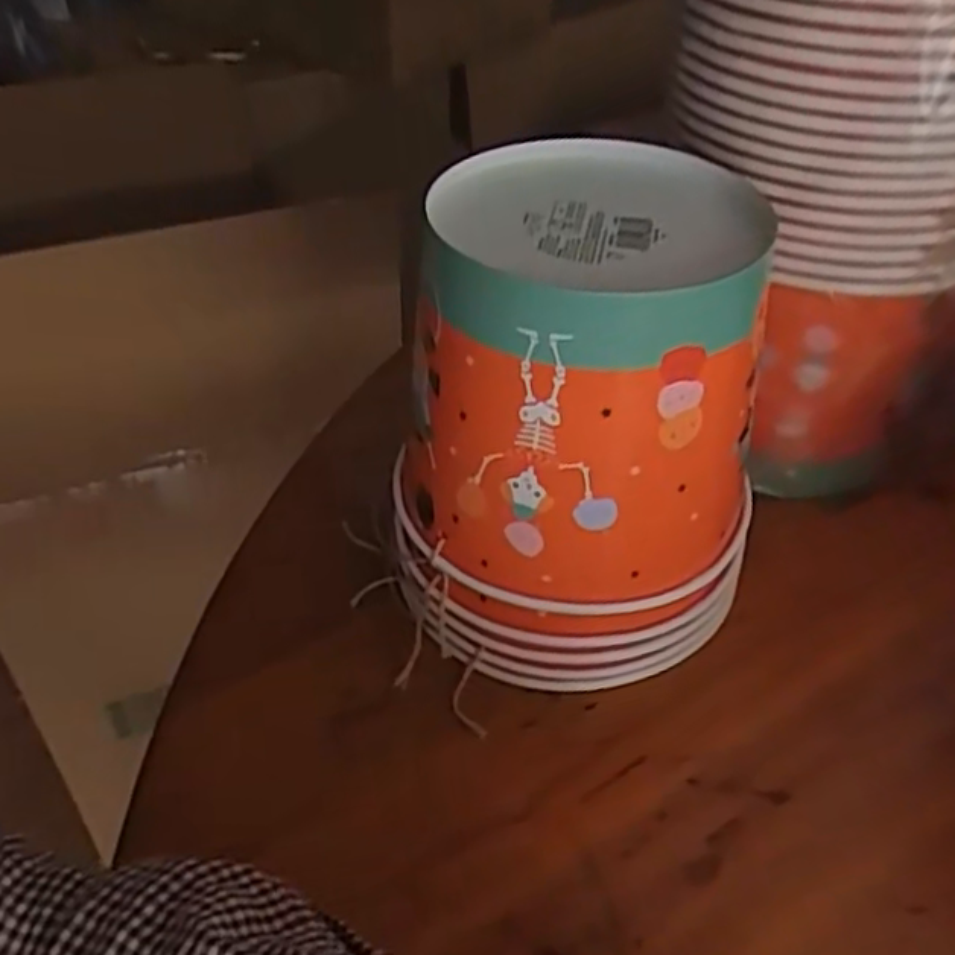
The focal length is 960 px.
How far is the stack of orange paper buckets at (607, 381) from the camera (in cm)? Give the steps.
Edge pixels: (607, 139), (558, 692)
Real size ≈ 23.7 cm
Size in pixels = sqrt((607 - 558)^2 + (692 - 139)^2) = 555 px
Distance = focal length * real size / size in pixels = 960 * 23.7 / 555 = 41.0 cm
